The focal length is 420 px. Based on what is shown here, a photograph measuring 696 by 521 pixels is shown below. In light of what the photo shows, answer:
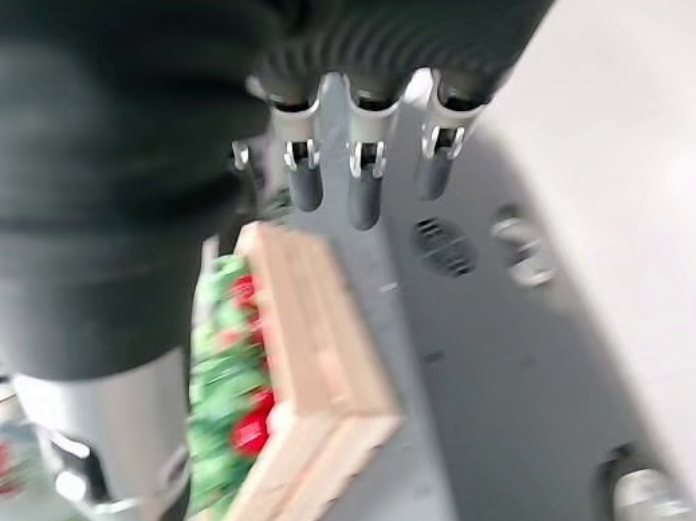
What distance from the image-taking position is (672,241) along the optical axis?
2.437ft

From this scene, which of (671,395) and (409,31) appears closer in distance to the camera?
(409,31)

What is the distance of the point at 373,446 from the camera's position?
1.600 feet

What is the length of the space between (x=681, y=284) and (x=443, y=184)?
732mm

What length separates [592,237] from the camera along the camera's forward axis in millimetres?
859

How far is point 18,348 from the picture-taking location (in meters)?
0.055

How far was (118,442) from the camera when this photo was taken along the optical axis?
0.063 m

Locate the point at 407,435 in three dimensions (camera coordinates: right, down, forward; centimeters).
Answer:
(6.3, 18.9, 44.9)

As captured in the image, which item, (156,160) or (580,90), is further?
(580,90)

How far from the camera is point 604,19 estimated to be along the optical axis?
0.921m

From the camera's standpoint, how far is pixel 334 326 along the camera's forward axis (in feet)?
1.735

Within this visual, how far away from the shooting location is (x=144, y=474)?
6.8 cm

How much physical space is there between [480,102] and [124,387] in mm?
112

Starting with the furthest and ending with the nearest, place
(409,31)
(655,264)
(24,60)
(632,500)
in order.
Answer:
(655,264)
(632,500)
(409,31)
(24,60)

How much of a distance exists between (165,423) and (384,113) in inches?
4.51

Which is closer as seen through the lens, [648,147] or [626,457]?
[626,457]

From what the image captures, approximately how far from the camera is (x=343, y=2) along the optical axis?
2.70 inches

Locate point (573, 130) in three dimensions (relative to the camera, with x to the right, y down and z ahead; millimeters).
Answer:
(452, -259, 939)

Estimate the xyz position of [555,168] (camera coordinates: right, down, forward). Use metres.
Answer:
(0.432, -0.190, 0.961)

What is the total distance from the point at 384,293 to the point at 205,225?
48.7cm

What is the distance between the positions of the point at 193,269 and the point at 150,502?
4.4cm

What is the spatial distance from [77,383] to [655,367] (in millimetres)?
866

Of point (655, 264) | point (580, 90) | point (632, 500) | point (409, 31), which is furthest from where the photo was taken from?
point (580, 90)
